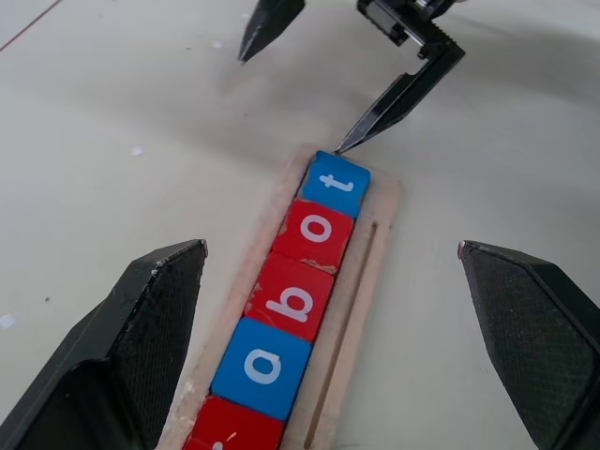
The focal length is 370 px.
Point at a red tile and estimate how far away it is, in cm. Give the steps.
Pixel: (291, 294)
Endpoints: (257, 282), (325, 310)
Size in the image = √((325 - 257)² + (310 - 282)²) = 74 px
True size ≈ 3.2 cm
Distance = focal length · true size / size in the image = 370 · 3.2 / 74 = 16.0 cm
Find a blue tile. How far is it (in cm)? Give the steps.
Pixel: (263, 363)
Endpoints: (247, 406), (277, 330)
Size in the image = √((277 - 247)² + (406 - 330)²) = 82 px
True size ≈ 3.1 cm
Distance = focal length · true size / size in the image = 370 · 3.1 / 82 = 14.0 cm
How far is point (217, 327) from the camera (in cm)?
15.8
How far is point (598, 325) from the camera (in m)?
0.062
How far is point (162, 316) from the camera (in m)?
0.074
